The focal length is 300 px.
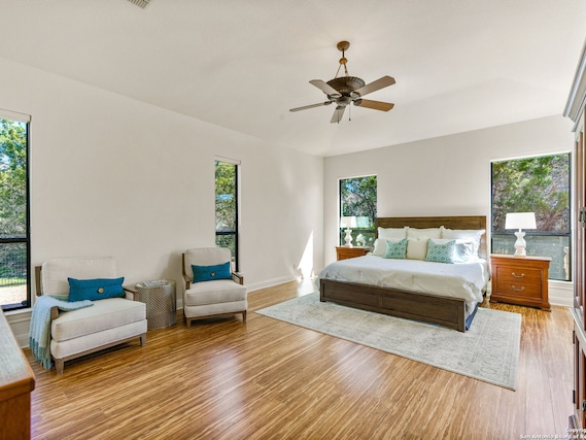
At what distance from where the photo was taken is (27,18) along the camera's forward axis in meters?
2.40

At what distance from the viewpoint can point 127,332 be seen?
2.93 metres

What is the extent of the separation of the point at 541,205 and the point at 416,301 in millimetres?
2784

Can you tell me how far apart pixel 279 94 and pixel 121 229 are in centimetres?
266

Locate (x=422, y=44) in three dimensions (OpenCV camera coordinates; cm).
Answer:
(121, -164, 292)

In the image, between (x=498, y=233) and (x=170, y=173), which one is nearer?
(x=170, y=173)

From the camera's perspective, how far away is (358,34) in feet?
9.02

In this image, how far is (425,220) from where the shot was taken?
570 cm

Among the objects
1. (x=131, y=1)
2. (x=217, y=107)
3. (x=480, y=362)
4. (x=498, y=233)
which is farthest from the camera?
(x=498, y=233)

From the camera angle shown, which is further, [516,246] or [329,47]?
[516,246]

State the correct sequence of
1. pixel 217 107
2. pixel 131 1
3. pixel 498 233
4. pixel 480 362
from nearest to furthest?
1. pixel 131 1
2. pixel 480 362
3. pixel 217 107
4. pixel 498 233

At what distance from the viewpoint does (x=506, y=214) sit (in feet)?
16.6

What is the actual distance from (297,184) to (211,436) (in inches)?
203

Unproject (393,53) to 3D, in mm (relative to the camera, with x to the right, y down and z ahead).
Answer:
(985, -1641, 3049)

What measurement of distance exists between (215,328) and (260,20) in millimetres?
3236

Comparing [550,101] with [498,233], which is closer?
[550,101]

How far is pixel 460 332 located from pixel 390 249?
6.05 ft

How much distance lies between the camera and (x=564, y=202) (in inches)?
185

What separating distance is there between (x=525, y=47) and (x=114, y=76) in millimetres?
4229

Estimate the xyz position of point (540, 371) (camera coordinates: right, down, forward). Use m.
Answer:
(2.09, 1.29, 2.69)

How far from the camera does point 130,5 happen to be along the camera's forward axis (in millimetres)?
2313

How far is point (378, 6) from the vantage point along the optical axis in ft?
7.93

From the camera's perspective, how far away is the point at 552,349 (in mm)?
3119
